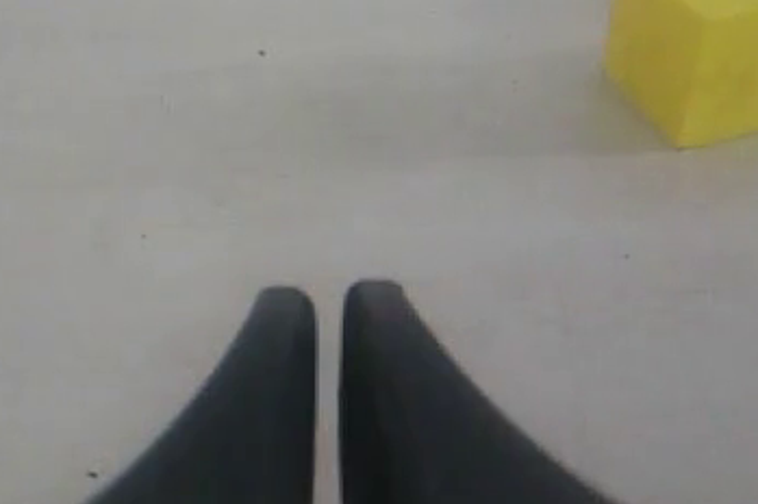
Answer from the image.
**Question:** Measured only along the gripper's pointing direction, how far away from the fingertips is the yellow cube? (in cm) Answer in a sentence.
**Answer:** I'd say 26.1 centimetres.

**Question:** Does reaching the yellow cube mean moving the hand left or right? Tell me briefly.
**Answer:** My answer: right.

